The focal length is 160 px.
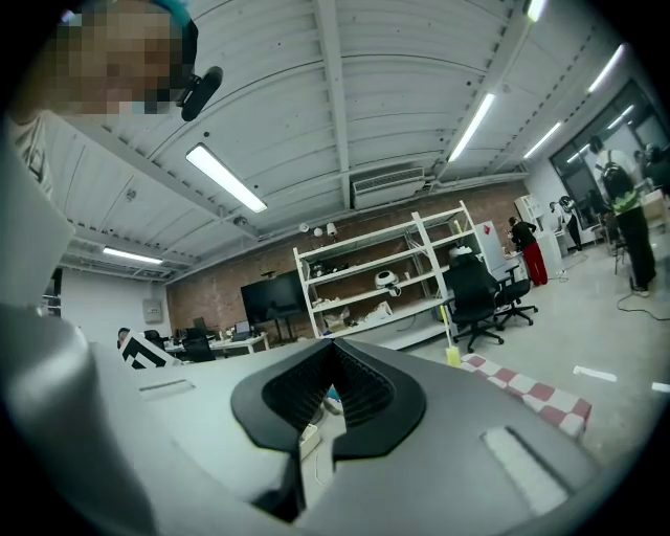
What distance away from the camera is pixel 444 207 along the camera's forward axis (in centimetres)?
285.9

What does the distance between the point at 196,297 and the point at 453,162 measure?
6.535 metres

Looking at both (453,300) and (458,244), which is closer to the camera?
(453,300)

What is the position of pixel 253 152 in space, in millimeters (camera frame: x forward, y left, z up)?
(1450, 922, 1229)

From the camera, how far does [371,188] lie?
7.707 feet

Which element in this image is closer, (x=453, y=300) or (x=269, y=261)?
(x=453, y=300)

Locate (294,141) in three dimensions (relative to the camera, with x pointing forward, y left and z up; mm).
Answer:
(1507, 467, 1355)

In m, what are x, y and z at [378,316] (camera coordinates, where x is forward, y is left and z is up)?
(2.165, -0.608, -0.790)

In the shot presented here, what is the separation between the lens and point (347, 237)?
2970 mm

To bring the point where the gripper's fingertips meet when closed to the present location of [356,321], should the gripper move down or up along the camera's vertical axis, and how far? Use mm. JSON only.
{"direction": "down", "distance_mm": 854}

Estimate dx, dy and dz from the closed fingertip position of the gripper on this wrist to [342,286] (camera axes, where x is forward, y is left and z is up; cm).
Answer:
(267.7, -12.7, -38.3)

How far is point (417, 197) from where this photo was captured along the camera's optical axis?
284.4cm

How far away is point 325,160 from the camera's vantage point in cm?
192.5

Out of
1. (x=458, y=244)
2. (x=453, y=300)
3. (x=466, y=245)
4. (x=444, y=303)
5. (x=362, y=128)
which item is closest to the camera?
(x=362, y=128)

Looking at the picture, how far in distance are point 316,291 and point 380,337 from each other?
1.394 meters

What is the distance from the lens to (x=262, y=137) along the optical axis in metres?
1.318

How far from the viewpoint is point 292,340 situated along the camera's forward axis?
2340 millimetres

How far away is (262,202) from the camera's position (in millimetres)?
1841

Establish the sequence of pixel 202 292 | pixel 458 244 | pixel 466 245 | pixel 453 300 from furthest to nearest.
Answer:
pixel 202 292 > pixel 458 244 > pixel 466 245 > pixel 453 300

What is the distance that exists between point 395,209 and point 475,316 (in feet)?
7.608

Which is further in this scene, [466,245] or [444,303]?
[466,245]

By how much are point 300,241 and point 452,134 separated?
10.646 ft

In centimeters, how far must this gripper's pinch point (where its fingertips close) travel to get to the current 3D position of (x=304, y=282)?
218.9

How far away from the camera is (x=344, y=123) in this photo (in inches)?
49.42

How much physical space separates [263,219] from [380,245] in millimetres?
2285

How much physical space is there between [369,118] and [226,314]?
4205 mm

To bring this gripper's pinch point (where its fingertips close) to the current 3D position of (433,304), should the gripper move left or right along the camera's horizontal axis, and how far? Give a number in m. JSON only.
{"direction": "right", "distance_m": 1.407}
